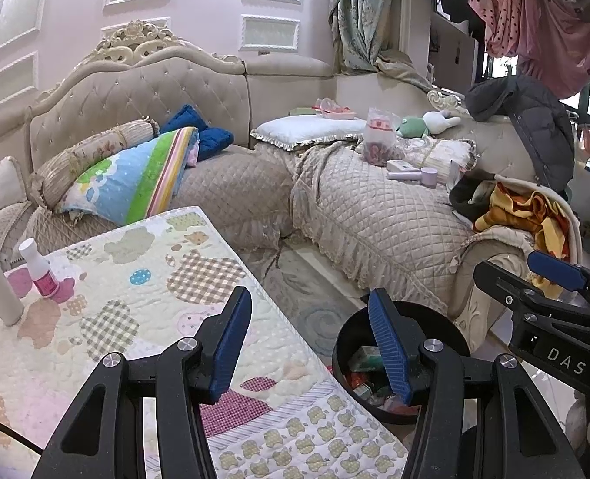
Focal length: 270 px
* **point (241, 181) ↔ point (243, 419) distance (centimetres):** 101.7
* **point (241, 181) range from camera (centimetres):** 113.1
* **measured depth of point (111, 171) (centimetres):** 84.9
